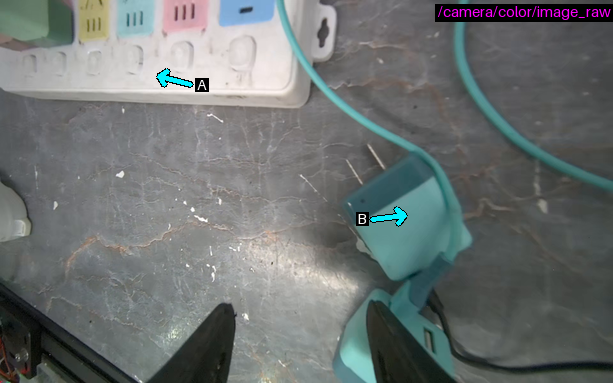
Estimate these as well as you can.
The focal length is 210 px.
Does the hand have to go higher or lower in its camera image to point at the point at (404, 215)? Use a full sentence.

To point straight at the point at (404, 215), the robot's hand shifts in its camera picture up.

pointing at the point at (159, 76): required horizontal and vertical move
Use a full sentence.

The lateral and vertical move bringing the gripper in line with the point at (159, 76) is 8.6cm to the left and 8.7cm up.

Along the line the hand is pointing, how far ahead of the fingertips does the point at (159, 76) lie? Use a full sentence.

Counting only the direction the gripper points, the point at (159, 76) is ahead of the jaw tips by 8.9cm.

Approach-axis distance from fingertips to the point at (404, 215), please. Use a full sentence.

In the gripper's forward direction, the gap from the tips to the point at (404, 215) measures 2.0cm.

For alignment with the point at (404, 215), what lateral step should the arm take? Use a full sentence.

Lining my fingers up with the point at (404, 215) takes a sideways move of 4.9cm to the right.

